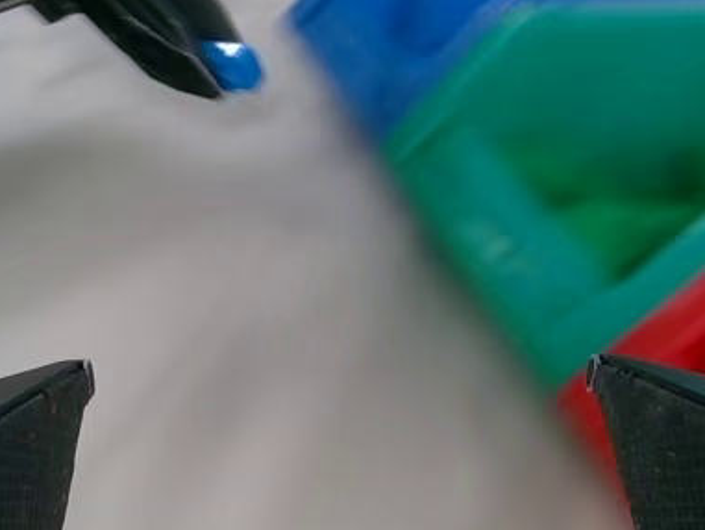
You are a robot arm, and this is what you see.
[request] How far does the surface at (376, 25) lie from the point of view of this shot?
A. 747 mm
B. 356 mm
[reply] B
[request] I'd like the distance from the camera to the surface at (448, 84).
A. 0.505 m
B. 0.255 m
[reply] B
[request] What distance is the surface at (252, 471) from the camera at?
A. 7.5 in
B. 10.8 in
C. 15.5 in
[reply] A
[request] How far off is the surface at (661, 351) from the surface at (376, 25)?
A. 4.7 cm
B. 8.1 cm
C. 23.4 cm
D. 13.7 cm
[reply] C
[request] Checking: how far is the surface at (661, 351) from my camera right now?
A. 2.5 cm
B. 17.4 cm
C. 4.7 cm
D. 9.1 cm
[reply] B
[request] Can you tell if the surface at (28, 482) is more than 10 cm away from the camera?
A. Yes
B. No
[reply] B
